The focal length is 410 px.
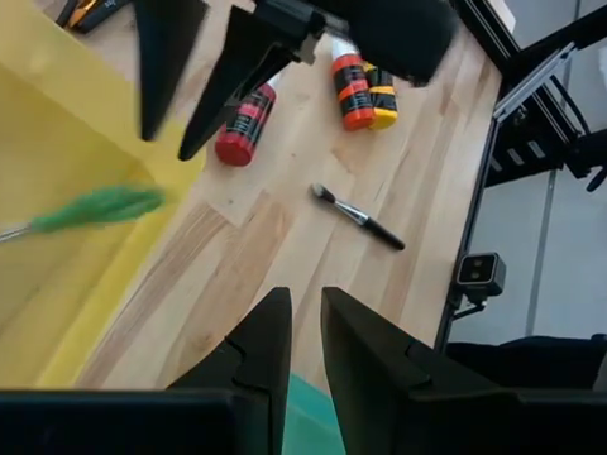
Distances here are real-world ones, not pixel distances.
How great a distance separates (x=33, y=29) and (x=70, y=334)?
19.4cm

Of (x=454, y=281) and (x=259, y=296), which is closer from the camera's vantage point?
(x=259, y=296)

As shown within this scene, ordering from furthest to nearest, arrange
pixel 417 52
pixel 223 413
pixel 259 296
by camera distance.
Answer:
pixel 259 296 → pixel 417 52 → pixel 223 413

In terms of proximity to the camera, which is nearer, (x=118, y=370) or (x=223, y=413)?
(x=223, y=413)

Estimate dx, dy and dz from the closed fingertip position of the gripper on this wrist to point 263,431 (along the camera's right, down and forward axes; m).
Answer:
(-0.006, 0.005, -0.061)

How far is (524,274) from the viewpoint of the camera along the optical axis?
2.33 m

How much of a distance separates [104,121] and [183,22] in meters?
0.14

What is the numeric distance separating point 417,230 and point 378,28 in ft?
1.25

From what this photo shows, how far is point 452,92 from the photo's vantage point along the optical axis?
2.047ft

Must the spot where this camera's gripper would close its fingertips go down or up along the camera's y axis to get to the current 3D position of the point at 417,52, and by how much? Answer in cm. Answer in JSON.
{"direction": "up", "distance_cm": 8.3}

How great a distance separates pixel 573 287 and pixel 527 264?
20.85 inches

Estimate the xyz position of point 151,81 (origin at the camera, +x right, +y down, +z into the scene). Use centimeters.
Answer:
(-6.9, -6.6, 18.1)

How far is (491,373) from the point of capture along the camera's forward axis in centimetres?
53.0

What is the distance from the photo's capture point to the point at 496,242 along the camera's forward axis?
2224mm

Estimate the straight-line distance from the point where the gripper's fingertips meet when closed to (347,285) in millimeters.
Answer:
314

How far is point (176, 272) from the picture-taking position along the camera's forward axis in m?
0.31

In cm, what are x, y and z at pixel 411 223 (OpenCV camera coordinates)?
(12.8, -0.5, 50.1)

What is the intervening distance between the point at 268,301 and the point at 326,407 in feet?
0.87

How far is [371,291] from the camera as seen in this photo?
0.44 metres

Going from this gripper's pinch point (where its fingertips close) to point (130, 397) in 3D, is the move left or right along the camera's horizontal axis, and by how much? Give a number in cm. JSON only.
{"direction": "left", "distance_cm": 1.6}

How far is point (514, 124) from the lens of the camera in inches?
31.57

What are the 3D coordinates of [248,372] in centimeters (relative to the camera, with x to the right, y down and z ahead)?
(-0.8, 2.2, 6.1)

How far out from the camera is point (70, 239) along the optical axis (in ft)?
0.88

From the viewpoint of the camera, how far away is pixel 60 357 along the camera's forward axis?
0.25 m

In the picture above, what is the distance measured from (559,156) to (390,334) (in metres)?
0.89

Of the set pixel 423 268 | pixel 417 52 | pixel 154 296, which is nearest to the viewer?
pixel 417 52

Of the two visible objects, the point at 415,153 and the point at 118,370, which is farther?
the point at 415,153
